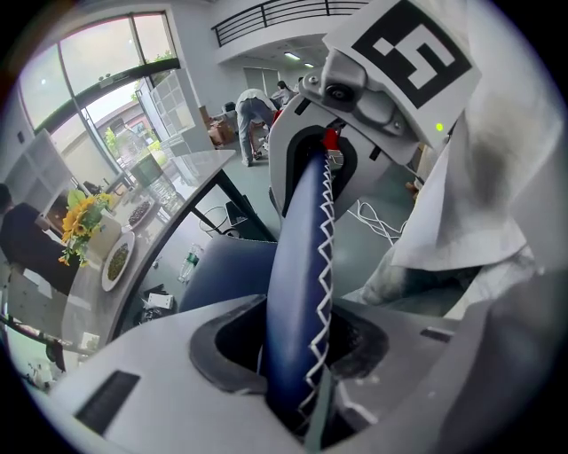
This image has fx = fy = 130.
camera depth of the spot at [322, 119] (inches) = 3.3
line length the spot at [402, 154] to the spot at [322, 119] (inches) = 2.7
range the spot at [264, 149] to the spot at [171, 244] (inches) = 81.1
camera range to the spot at [173, 153] (inches) = 83.0
distance from the spot at [323, 175] to the spot at [278, 157] (inches) = 1.7
nearer of the spot at [171, 244] and the spot at [264, 149] = spot at [171, 244]
